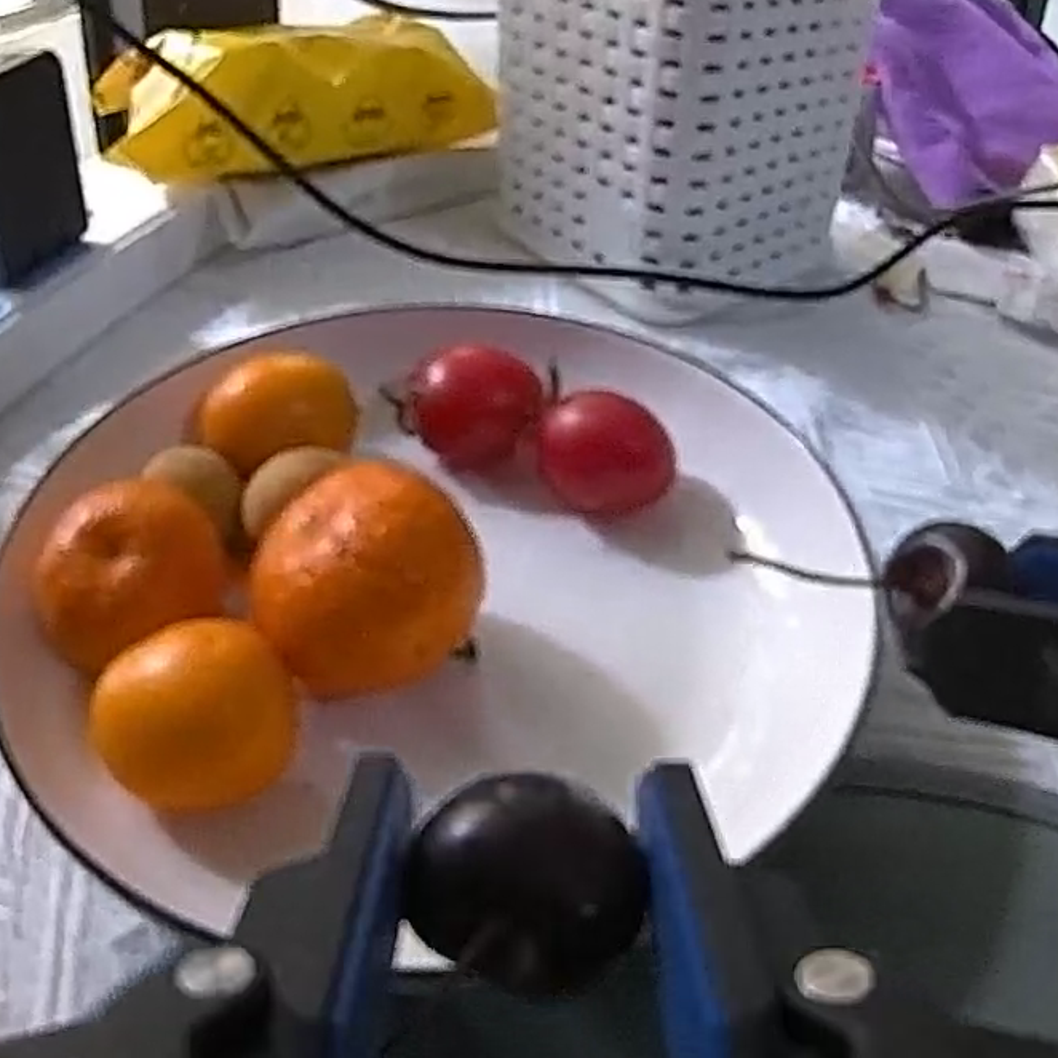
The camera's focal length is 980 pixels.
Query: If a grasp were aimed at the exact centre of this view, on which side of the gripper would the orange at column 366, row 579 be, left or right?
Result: left
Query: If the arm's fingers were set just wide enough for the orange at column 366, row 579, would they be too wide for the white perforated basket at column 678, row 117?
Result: no
